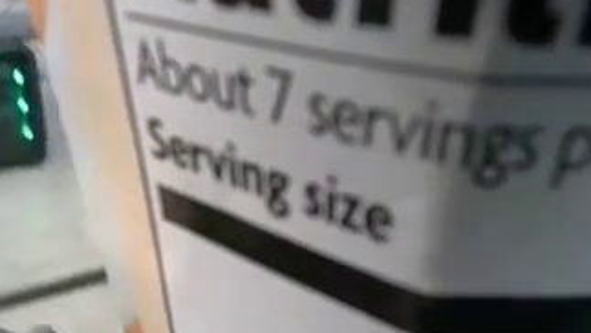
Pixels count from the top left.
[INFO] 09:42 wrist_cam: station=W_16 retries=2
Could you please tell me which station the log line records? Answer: The log line records the station as W_16.
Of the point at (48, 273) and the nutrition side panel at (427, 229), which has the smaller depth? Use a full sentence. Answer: Of the point at (48, 273) and the nutrition side panel at (427, 229), nearest the camera position is the nutrition side panel at (427, 229).
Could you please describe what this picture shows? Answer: It is a blurry close-up of part of a nutrition label on a package, with a dark object showing glowing green marks in the background at the left.
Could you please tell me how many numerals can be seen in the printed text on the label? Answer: There is one numeral visible on the label.
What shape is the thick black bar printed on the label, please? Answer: A long, narrow rectangle
